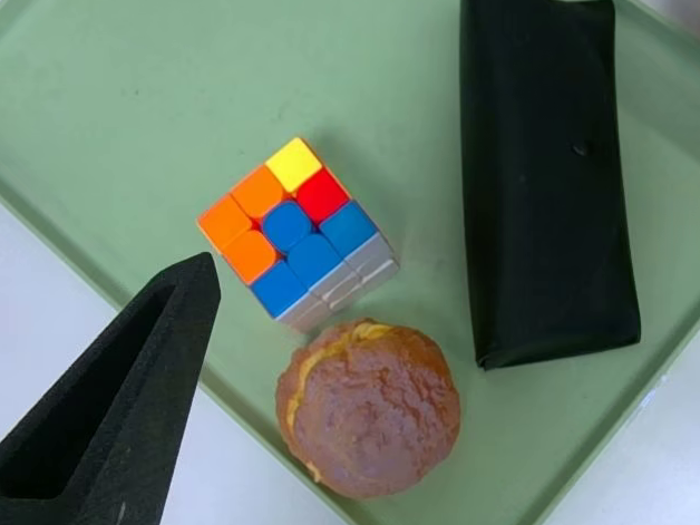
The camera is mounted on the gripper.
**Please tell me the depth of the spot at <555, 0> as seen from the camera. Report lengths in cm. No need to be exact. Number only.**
32

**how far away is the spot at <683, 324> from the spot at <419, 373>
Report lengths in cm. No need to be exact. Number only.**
12

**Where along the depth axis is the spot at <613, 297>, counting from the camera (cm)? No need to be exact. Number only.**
29

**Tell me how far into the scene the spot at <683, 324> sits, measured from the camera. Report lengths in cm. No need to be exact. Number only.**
31

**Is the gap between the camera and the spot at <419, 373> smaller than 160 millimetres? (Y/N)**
N.

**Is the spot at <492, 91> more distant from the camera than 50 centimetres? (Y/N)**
N.

